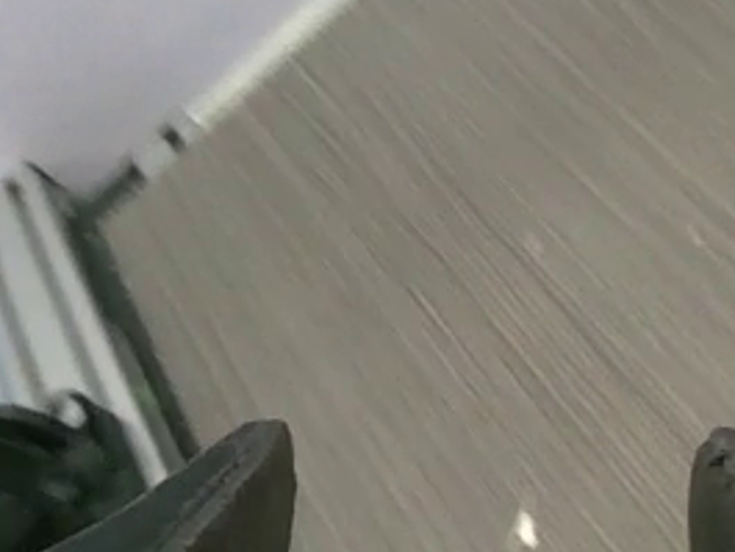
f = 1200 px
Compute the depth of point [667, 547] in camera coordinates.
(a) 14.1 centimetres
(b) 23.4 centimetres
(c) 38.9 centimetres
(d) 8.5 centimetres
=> c
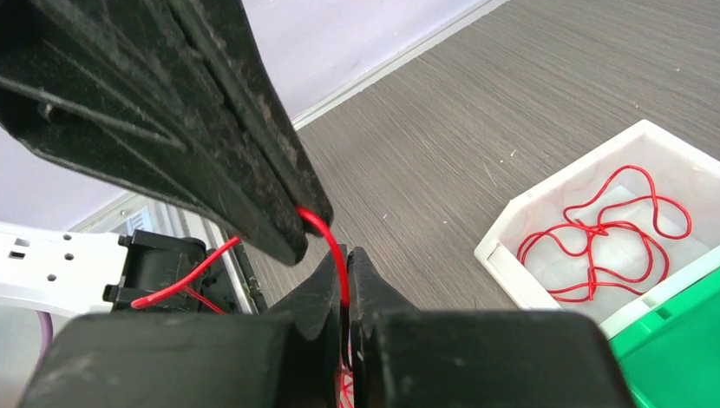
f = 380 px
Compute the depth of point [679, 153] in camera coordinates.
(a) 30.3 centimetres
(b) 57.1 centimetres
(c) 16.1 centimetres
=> a
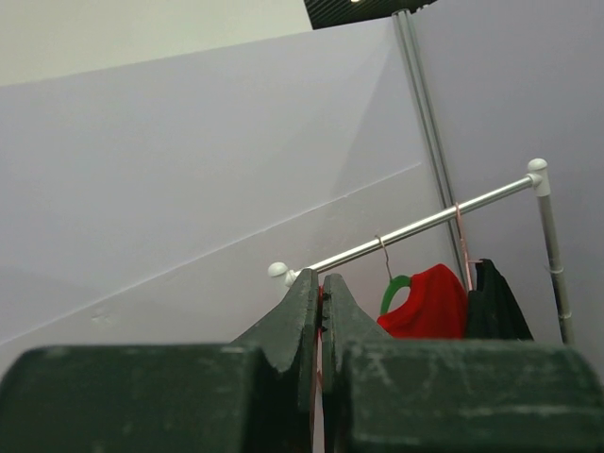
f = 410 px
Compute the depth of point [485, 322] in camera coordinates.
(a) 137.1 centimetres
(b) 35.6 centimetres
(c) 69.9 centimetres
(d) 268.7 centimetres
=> c
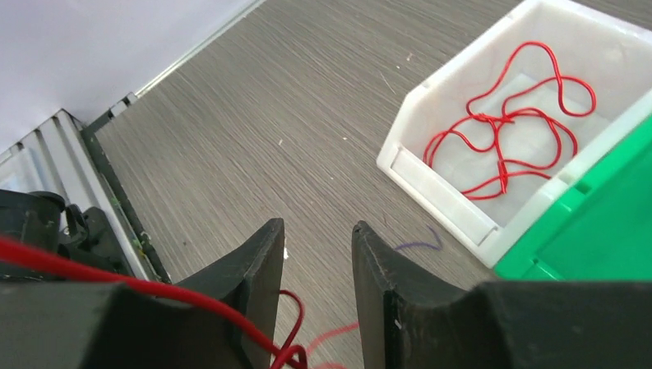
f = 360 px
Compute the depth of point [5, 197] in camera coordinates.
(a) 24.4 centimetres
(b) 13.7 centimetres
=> a
